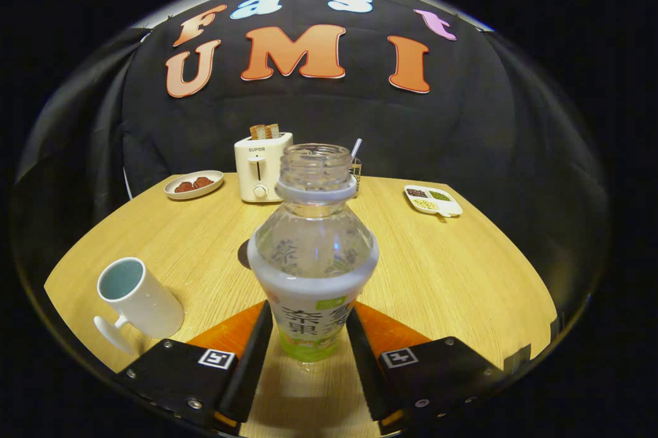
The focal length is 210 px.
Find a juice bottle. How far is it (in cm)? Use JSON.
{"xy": [312, 262], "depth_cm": 7.9}
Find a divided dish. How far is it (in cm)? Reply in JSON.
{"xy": [433, 200], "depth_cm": 45.4}
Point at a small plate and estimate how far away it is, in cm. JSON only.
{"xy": [194, 184], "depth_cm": 55.5}
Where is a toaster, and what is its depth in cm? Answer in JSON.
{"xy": [261, 166], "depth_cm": 40.7}
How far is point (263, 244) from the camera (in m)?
0.087
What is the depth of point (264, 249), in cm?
8.6
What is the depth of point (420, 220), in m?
0.389
